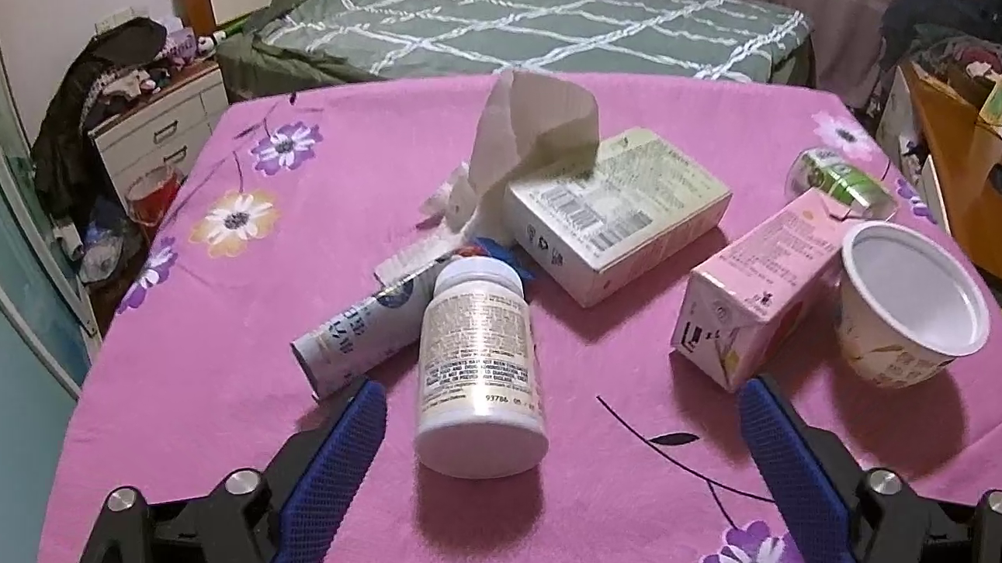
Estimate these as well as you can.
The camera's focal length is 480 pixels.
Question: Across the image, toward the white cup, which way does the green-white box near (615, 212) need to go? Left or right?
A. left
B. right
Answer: B. right

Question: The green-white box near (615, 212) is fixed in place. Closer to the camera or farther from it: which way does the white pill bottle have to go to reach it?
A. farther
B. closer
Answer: A. farther

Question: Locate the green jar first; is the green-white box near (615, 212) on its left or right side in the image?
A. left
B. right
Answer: A. left

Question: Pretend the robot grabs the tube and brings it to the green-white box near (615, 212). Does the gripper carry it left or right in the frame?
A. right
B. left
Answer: A. right

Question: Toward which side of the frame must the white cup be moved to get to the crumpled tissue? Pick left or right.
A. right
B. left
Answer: B. left

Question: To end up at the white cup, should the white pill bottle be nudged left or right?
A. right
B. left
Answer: A. right

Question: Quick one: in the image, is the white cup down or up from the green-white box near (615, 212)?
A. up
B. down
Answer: B. down

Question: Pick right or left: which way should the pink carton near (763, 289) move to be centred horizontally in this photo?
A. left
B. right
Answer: A. left

